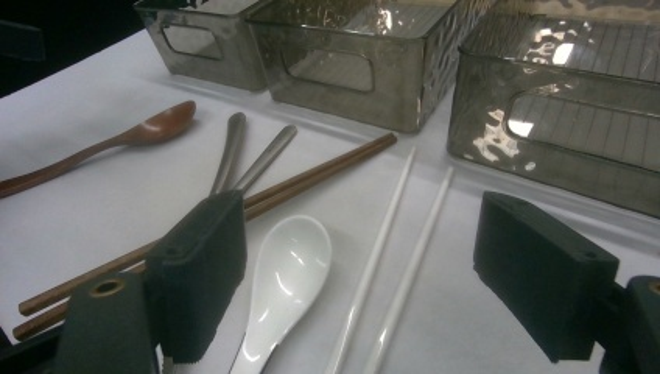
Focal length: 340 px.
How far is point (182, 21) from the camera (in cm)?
32.2
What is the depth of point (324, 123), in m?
0.29
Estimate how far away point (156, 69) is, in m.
0.42
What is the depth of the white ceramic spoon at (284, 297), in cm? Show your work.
Actual size ≈ 3.4 cm
Edges: (250, 289), (311, 305)
Size in the image = √((311 − 250)² + (305 − 289)²) = 63 px
Distance from the camera = focal length × actual size / size in the image = 340 × 3.4 / 63 = 18.3 cm
